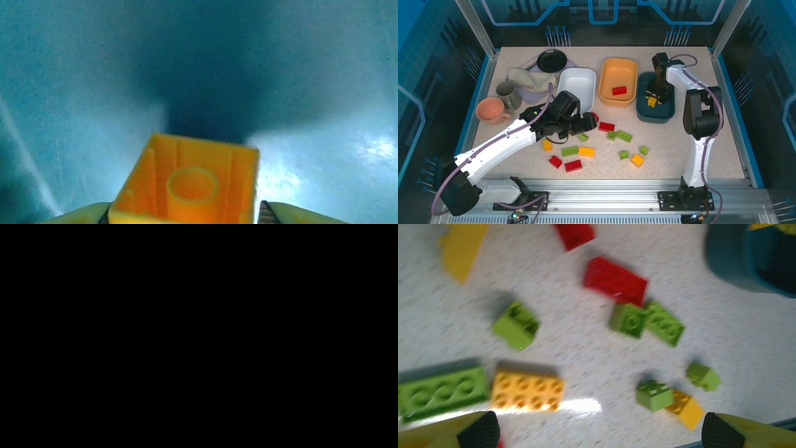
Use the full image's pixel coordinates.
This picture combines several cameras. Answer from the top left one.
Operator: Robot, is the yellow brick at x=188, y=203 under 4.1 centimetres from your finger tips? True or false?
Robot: True.
